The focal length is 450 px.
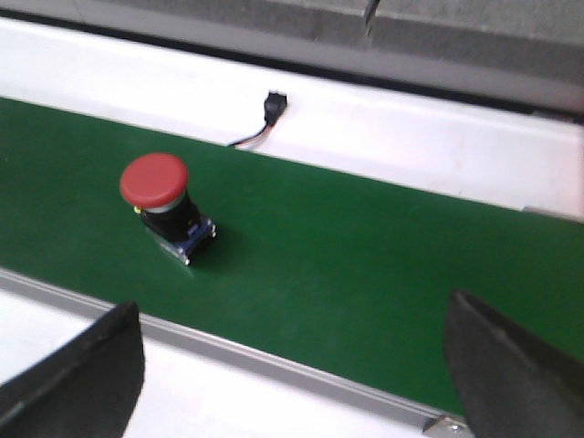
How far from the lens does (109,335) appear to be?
0.09 metres

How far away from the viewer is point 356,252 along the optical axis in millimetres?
303

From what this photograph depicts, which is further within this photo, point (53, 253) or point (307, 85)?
point (307, 85)

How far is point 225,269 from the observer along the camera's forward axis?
0.30 m

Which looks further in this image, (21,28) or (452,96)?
(21,28)

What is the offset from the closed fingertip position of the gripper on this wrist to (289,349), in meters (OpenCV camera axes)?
(-0.003, 0.052, 0.153)

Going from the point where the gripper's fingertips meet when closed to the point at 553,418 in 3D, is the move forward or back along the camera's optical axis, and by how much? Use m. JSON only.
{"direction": "back", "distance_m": 0.046}

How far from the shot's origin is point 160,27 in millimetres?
525

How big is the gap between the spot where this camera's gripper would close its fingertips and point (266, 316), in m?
0.17

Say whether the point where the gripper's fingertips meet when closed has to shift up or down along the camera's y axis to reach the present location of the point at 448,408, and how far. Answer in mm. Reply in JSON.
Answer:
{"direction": "down", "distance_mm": 77}

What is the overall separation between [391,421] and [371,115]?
11.27 inches

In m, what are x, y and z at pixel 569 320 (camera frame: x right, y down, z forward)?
(0.167, 0.067, 0.270)

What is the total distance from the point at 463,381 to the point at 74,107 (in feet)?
1.62

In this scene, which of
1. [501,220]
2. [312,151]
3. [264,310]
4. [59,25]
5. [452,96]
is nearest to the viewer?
[264,310]

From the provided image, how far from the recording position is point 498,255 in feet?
0.97

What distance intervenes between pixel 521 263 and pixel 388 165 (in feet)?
0.53

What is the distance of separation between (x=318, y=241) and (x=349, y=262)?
2.5 centimetres

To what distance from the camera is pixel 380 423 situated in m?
0.30

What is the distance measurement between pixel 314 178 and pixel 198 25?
0.27 metres

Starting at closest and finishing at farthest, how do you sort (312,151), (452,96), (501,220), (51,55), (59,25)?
(501,220) → (312,151) → (452,96) → (51,55) → (59,25)

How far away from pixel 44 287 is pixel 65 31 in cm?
39.4

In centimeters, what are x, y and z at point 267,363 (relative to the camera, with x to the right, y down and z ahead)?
(-1.3, 9.8, 28.5)

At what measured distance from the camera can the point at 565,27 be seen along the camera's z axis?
382mm

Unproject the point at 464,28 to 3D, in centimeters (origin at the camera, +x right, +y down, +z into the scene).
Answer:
(15.1, -15.6, 39.2)

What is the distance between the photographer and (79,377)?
82 mm

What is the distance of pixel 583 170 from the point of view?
16.04 inches

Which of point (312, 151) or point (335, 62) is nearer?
point (312, 151)
